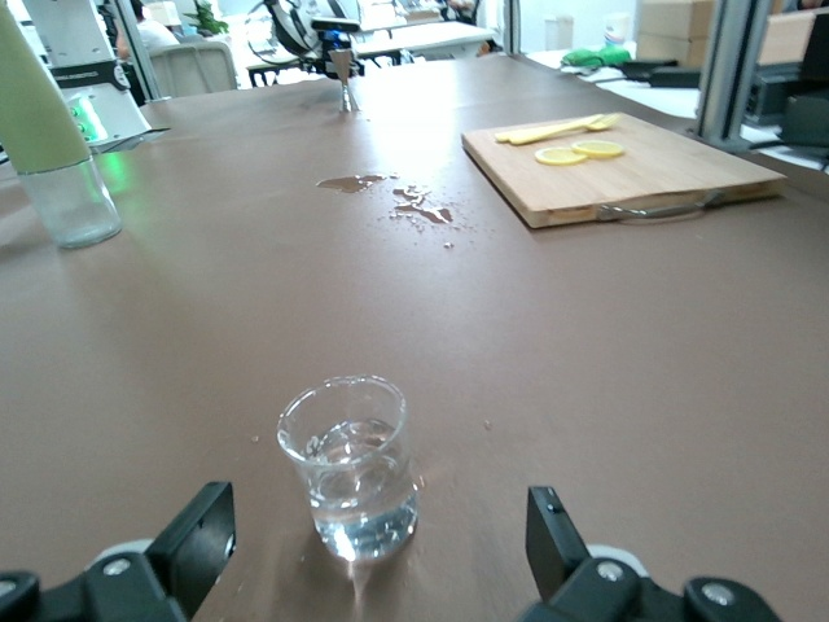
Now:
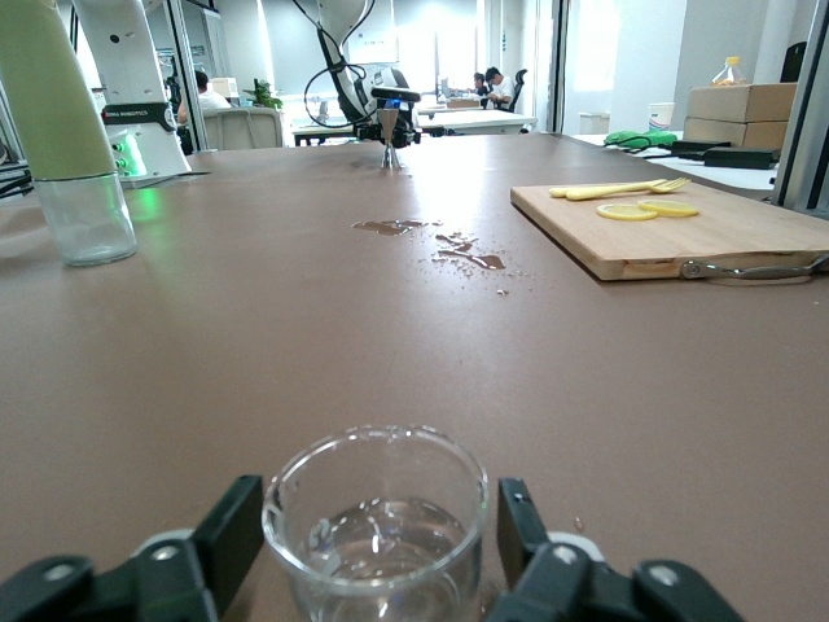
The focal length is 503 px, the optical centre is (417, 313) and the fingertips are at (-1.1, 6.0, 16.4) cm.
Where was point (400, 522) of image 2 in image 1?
[360, 435]
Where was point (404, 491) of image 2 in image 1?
[360, 415]
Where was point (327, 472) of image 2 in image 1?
[312, 409]
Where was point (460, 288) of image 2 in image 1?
[413, 244]
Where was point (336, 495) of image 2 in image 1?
[319, 422]
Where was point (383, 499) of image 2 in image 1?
[348, 422]
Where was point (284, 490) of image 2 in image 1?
[288, 421]
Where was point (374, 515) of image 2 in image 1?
[344, 432]
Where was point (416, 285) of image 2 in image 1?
[376, 244]
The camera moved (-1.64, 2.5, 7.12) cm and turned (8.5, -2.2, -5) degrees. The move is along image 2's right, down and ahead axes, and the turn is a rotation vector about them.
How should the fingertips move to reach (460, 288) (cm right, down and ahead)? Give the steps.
Same point in image 1: (413, 244)
Lens distortion: small
With the camera's turn undone = (413, 244) rotated by (-8.5, 2.2, 5) degrees = (435, 320)
Shift in y = 320 - 288 = 32 px
Pixels from centre = 320 - 313 = 7 px
Depth = (focal length * move down - pixels from centre * move ahead) / shift = (503 * 2.5 - 7 * 7.12) / 32 = (1257.5 - 49.84) / 32 = 1207.66 / 32 = 37.7 cm
Right of the camera = (x - centre x) * depth / focal length = (460 - 417) * 37.7 / 503 = 3.2 cm
Down from the camera = (y - centre y) * depth / focal length = (288 - 313) * 37.7 / 503 = -1.9 cm
Offset = (right, down, depth) - fingertips = (3.2, -1.9, 37.7) - (-1.1, 6.0, 16.4) = (4.3, -7.9, 21.3) cm
Between the fingers? no
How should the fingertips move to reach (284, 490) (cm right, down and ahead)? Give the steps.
Same point in image 1: (288, 421)
Lens distortion: small
With the camera's turn undone = (288, 421) rotated by (-8.5, 2.2, 5) degrees = (291, 489)
Shift in x = 291 - 284 = 7 px, too small to triangulate
Depth ≈ 15.8 cm
Right of the camera = (x - centre x) * depth / focal length = (284 - 417) * 15.8 / 503 = -4.2 cm
Down from the camera = (y - centre y) * depth / focal length = (490 - 313) * 15.8 / 503 = 5.6 cm
Offset = (right, down, depth) - fingertips = (-4.2, 5.6, 15.8) - (-1.1, 6.0, 16.4) = (-3.1, -0.4, -0.6) cm
Between the fingers? maybe
